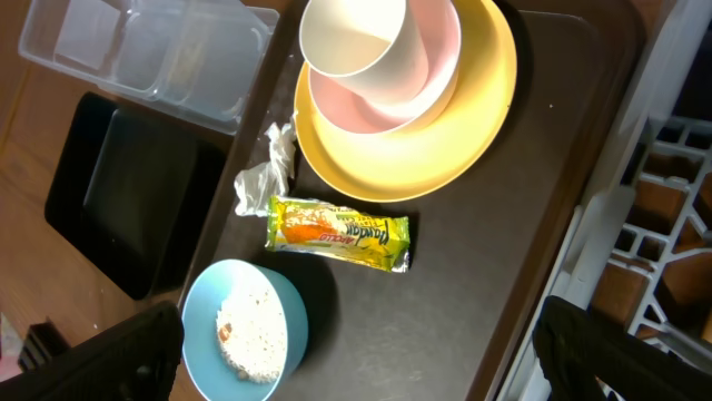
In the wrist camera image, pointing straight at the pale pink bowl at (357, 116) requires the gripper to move up.
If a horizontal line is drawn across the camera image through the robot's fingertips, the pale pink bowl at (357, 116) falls above it.
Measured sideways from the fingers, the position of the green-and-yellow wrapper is 3 centimetres to the left.
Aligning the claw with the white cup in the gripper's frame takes 0 centimetres to the right and 7 centimetres up.
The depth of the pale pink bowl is 29 centimetres.
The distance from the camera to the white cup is 23 centimetres.
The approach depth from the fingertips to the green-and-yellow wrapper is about 20 centimetres.
